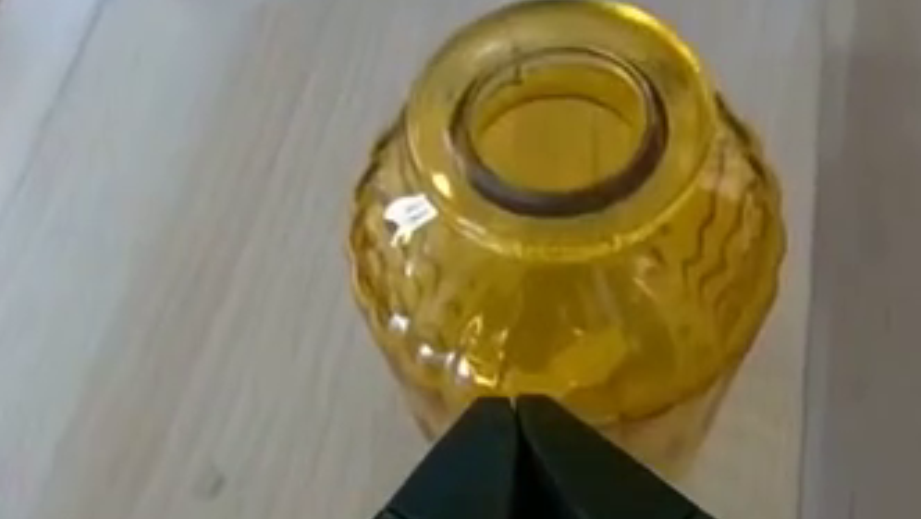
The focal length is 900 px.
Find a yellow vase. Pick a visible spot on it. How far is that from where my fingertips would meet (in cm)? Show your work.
Where the fingertips would meet: pixel (521, 439), depth ≈ 11.0 cm
Yellow vase: pixel (564, 242), depth ≈ 11.2 cm
Forward = object depth - fingertip depth = 11.2 - 11.0 = 0.2 cm
Right of the fingertips ≈ 0.6 cm
Down from the fingertips ≈ -2.4 cm
Total distance = sqrt(forward^2 + right^2 + down^2) = sqrt(0.2^2 + 0.6^2 + (-2.4)^2) = 2.5 cm
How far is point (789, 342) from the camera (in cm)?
18.9
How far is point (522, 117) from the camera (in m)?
0.122
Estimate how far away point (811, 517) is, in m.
0.215
